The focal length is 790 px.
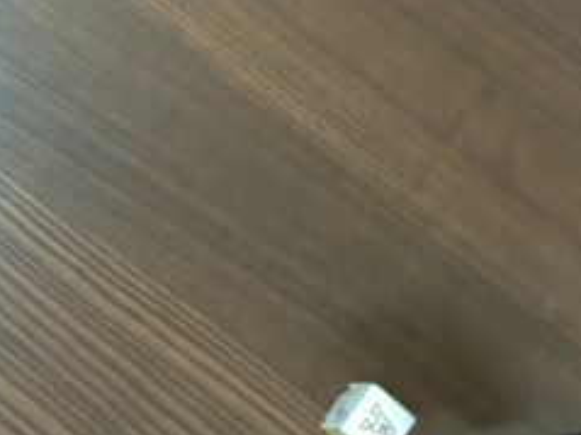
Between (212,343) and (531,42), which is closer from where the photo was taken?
(212,343)

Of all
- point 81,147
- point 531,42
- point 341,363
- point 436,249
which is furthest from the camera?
point 531,42

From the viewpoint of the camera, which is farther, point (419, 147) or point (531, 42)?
point (531, 42)

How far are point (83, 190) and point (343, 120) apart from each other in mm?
156

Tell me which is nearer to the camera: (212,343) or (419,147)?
(212,343)

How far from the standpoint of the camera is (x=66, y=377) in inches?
14.94

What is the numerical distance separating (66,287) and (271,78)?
16.6 centimetres

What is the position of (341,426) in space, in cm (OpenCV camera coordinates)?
(2.4, 10.4, 39.8)

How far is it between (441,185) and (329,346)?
0.386ft

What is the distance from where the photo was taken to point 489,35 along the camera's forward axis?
0.517 meters

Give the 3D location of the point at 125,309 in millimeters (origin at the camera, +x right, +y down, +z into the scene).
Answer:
(-85, 47, 398)

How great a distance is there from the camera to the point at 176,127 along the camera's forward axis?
1.407 feet

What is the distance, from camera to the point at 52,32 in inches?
16.30

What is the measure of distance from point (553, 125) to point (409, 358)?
0.174 meters

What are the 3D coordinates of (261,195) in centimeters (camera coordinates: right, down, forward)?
(-1.7, -1.2, 43.9)

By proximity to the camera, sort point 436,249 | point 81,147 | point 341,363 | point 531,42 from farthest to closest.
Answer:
point 531,42 → point 436,249 → point 341,363 → point 81,147

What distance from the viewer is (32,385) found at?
0.373 m

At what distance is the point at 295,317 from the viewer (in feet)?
1.417

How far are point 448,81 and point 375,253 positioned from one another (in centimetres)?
11.7

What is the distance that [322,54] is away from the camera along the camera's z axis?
472 millimetres

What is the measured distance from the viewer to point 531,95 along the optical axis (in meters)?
0.519

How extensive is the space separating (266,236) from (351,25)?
0.455 feet

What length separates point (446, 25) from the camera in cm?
50.7
